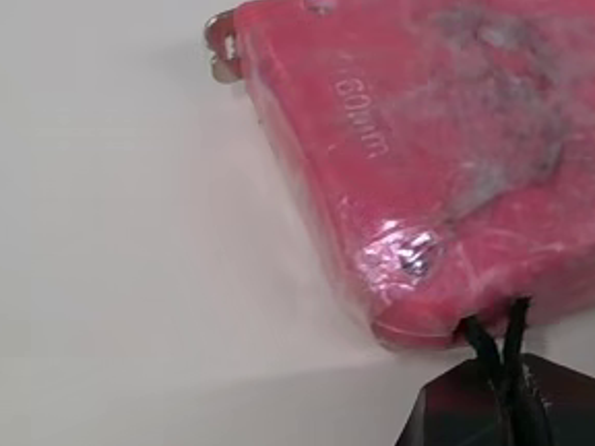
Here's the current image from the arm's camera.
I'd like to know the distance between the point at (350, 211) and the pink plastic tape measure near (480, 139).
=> Approximately 0.019 m.
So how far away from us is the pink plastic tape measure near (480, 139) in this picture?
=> Roughly 0.099 m from the viewpoint.
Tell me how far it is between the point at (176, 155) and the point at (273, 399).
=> The distance is about 0.040 m.
